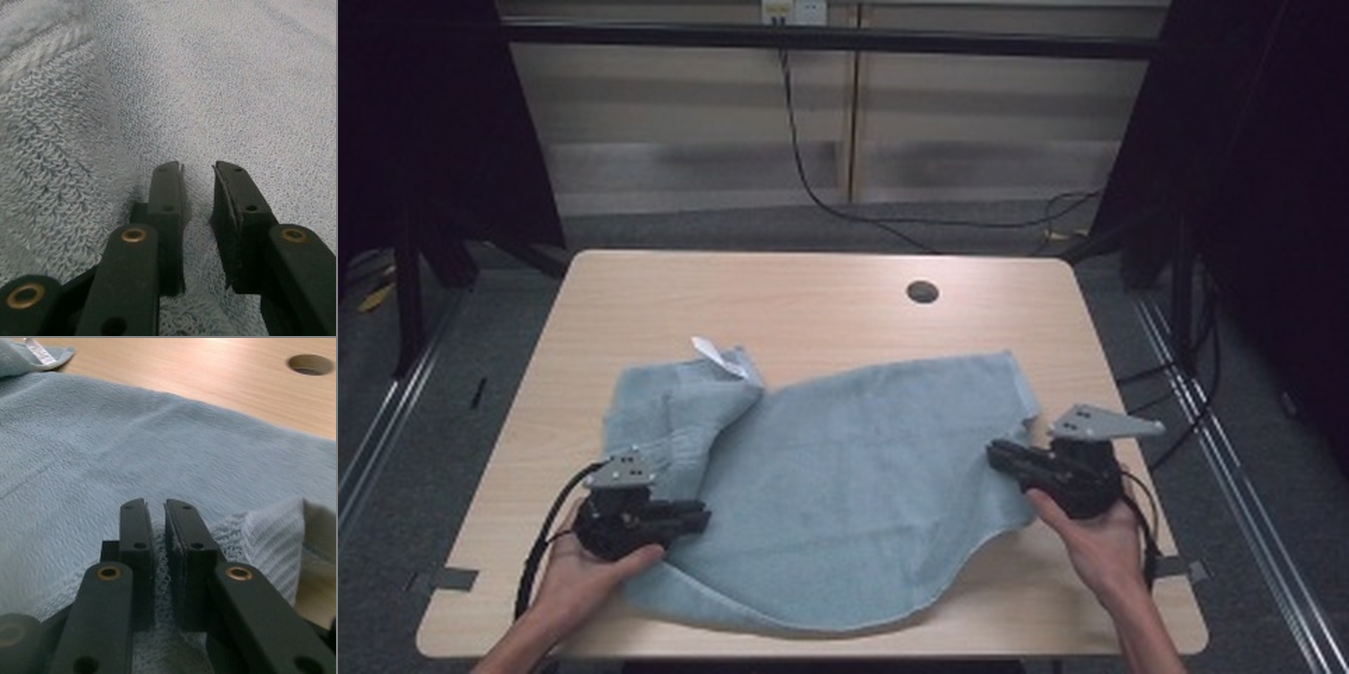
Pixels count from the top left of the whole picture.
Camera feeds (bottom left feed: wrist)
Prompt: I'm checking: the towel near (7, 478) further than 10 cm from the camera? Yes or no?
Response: yes

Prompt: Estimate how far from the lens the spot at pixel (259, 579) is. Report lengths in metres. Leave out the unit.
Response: 0.07

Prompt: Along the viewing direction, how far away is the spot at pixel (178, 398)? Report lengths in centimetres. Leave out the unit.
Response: 29

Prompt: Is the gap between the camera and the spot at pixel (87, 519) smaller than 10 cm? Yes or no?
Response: no

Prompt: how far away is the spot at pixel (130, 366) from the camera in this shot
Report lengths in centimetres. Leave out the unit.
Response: 37

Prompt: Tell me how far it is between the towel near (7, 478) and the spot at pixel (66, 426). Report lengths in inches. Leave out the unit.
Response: 3

